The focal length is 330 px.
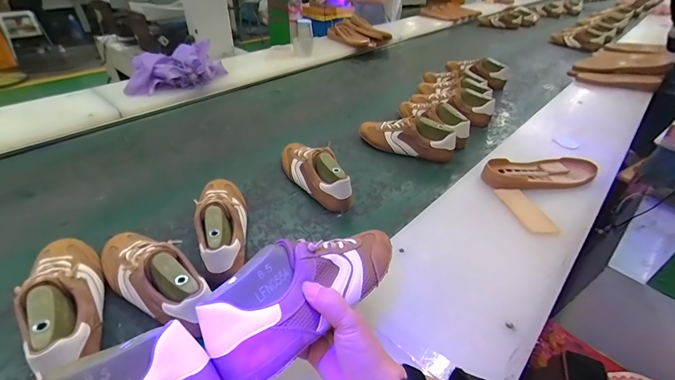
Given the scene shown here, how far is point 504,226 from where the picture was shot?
0.60 m

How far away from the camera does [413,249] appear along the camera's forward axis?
0.55m

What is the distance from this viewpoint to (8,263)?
57.3 centimetres

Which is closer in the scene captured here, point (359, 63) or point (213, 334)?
point (213, 334)

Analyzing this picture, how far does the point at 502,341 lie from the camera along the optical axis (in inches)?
17.08

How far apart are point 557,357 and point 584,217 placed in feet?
0.96

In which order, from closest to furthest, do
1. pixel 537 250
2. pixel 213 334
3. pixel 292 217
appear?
pixel 213 334 → pixel 537 250 → pixel 292 217

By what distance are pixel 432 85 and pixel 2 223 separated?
126.6cm

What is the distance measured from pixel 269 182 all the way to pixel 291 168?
6.4 cm

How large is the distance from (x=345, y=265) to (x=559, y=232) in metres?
0.46

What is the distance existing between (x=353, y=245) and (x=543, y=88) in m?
1.34

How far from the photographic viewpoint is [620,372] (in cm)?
65.0

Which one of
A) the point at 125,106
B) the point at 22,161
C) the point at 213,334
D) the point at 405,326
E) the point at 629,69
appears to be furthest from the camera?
the point at 629,69

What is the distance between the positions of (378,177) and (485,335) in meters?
0.45

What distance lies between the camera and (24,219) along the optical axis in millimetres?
656

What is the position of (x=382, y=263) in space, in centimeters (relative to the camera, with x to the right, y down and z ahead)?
(5.3, 8.8, 39.2)

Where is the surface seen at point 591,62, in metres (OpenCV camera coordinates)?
(1.054, -0.528, 1.363)

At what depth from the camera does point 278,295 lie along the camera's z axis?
31.0 centimetres

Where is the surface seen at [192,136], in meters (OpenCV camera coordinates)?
(-0.414, -0.154, 0.938)

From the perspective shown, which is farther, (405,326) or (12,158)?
(12,158)

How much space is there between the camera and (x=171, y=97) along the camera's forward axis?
3.438ft

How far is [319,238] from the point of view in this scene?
2.121 ft

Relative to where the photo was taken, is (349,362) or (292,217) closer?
(349,362)
